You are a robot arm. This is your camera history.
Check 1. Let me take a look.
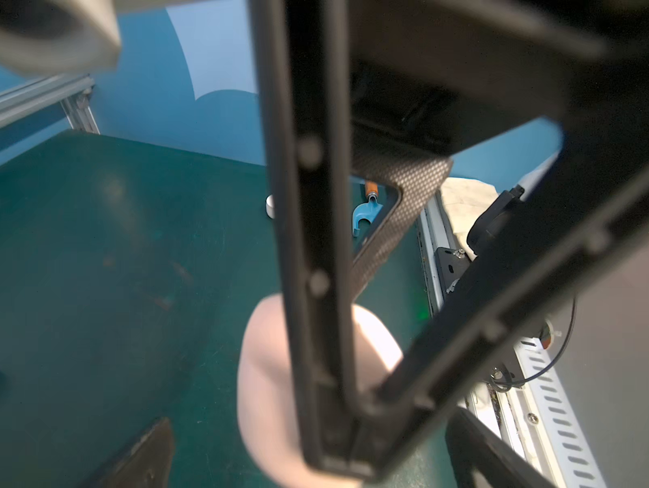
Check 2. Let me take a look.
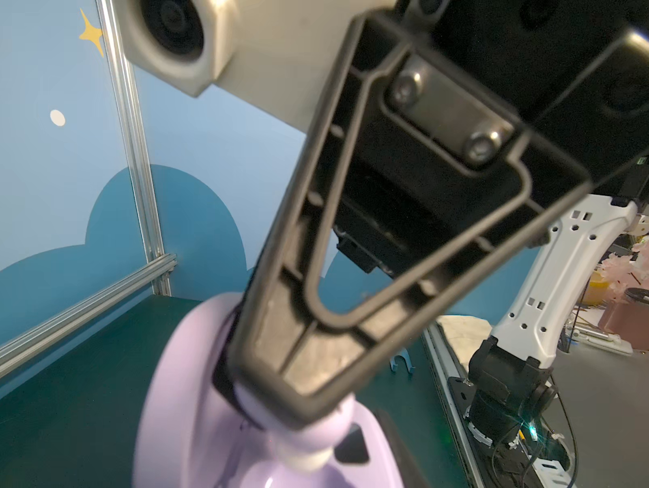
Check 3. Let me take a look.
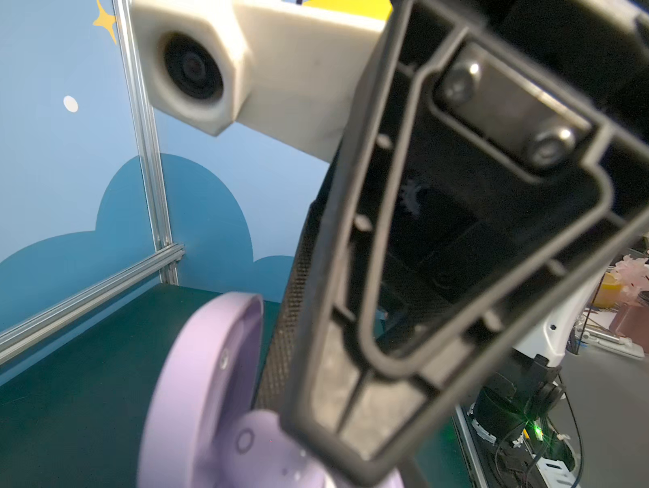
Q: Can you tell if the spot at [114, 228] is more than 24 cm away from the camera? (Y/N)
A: Y
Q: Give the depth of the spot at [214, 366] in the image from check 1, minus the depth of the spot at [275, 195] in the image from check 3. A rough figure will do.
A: -40 cm
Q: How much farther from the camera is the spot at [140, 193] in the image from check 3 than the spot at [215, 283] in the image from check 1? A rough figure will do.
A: 32 cm
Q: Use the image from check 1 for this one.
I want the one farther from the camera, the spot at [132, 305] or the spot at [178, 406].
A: the spot at [132, 305]
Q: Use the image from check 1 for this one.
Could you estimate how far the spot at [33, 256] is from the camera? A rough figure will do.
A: 32 cm
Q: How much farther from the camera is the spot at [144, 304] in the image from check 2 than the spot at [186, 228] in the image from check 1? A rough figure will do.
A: 27 cm
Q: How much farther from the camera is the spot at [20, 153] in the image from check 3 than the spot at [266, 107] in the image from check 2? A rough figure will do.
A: 31 cm
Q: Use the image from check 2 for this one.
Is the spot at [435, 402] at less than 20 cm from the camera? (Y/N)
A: N
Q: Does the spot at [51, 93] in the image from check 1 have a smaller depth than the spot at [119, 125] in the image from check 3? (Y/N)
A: Y
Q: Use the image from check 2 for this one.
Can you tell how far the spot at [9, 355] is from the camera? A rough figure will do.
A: 36 cm
